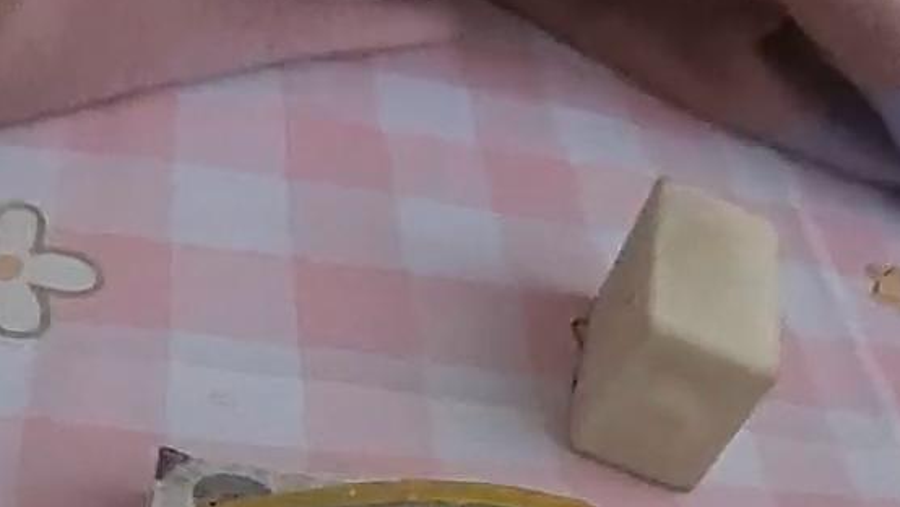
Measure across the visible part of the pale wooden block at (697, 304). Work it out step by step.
Actual size ≈ 6.1 cm
Edge pixels: (632, 473), (736, 207)
Size in the image = √((736 − 632)² + (473 − 207)²) = 286 px
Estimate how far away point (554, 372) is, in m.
0.263
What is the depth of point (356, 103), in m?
0.303
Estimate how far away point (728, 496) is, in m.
0.255
